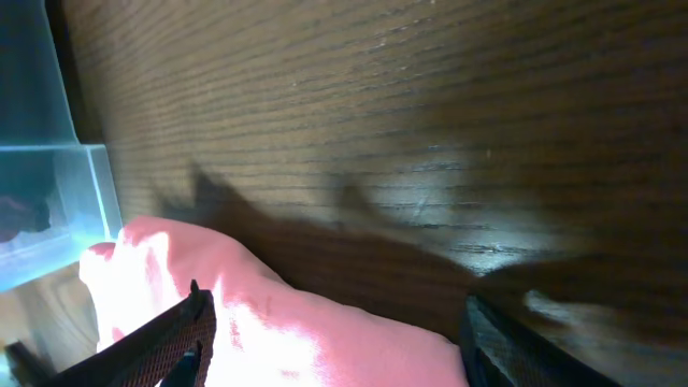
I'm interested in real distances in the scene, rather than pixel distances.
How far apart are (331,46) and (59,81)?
0.205 m

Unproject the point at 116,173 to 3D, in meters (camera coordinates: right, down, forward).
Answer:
(-0.138, -0.011, 0.213)

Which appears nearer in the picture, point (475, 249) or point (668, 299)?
point (668, 299)

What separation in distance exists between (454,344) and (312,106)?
0.081 meters

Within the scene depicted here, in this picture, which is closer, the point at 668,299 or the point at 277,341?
the point at 668,299

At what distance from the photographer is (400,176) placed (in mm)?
96

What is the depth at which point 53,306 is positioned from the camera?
382 mm

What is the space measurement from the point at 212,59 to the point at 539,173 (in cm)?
12.0

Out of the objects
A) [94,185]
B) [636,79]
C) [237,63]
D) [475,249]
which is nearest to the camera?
[636,79]

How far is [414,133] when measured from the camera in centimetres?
9.1

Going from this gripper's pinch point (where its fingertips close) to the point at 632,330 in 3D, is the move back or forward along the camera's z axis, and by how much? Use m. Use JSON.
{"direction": "back", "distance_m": 0.023}

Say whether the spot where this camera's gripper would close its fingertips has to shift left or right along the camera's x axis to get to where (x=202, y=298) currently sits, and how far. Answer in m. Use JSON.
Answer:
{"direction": "left", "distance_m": 0.034}

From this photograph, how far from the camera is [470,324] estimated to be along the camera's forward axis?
3.59 inches

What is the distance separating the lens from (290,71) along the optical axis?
11.2 centimetres

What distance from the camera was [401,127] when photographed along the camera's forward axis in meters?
0.093

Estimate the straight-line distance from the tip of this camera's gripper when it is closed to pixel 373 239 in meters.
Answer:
0.026

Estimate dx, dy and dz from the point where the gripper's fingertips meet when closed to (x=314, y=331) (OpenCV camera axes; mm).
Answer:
(-7, 3, -1)

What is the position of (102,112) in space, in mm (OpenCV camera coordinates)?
(-141, -47, 205)

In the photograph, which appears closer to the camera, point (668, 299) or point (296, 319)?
point (668, 299)

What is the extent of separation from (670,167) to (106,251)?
18.7 cm

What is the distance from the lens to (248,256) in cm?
13.5

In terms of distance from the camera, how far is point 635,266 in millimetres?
69

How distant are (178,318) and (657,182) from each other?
3.89 inches

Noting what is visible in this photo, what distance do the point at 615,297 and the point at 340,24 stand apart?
0.093m

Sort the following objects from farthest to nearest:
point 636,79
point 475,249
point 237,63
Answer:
point 237,63, point 475,249, point 636,79

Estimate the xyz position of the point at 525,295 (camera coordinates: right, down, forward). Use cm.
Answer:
(4.4, 2.5, 8.3)

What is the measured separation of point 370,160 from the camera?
0.101m
